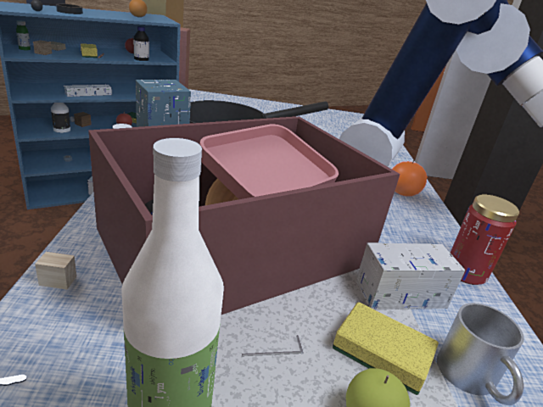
Between the surface at column 516, row 80 and the sponge at column 386, row 346, which is nearer the lens? Use a full sentence.
The nearer to the camera, of the sponge at column 386, row 346 and the surface at column 516, row 80, is the sponge at column 386, row 346.
Which has the lower depth value, the hex key at column 277, row 353 or the tray at column 265, row 161? Use a full sentence.
Depth-wise, of the hex key at column 277, row 353 and the tray at column 265, row 161, the nearer is the hex key.
Quick check: how far is the hex key at column 277, row 353 from the tray at column 265, row 161? Use a full sentence.
The vector from the hex key at column 277, row 353 to the tray at column 265, row 161 has a length of 11.7 inches.
For the log: distance between the block at column 56, row 270 and the surface at column 373, row 290? Use a full sentence.
From the block at column 56, row 270 to the surface at column 373, row 290 it is 16.9 inches.
distance camera the surface at column 321, row 216
Use a full sentence.
Relative to the camera, the surface at column 321, row 216 sits at a depth of 22.3 inches.
